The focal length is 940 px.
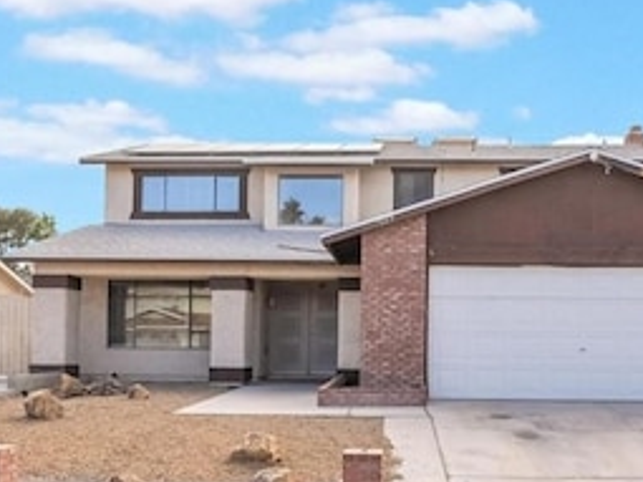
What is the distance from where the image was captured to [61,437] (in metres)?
12.4

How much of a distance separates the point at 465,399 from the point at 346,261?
4.82 m

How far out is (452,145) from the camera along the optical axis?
24.7m

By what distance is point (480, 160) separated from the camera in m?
22.6

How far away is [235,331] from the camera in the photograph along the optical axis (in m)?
20.6

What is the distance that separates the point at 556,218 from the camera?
1638 centimetres

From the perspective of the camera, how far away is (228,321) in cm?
2056

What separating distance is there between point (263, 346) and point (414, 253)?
674 cm

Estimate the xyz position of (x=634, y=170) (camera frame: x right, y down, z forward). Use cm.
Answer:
(554, -125, 1622)

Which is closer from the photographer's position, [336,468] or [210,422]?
[336,468]

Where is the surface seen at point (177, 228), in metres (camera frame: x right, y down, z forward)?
(-3.41, -0.27, 23.06)

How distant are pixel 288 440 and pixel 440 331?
5169mm

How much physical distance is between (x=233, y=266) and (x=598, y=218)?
7933 millimetres

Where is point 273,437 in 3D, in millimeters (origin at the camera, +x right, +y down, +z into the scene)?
(-568, 2400, 11352)

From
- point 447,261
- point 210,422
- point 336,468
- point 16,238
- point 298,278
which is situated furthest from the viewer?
point 16,238

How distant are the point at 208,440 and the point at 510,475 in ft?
13.2

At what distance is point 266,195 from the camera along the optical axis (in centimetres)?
2306

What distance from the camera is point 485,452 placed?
11145 millimetres

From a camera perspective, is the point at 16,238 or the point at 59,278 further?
the point at 16,238

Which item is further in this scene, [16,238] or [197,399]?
[16,238]

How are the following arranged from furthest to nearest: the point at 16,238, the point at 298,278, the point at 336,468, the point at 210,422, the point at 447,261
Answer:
the point at 16,238
the point at 298,278
the point at 447,261
the point at 210,422
the point at 336,468

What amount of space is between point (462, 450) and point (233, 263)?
9.83 meters

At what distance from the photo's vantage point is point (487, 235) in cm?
1645
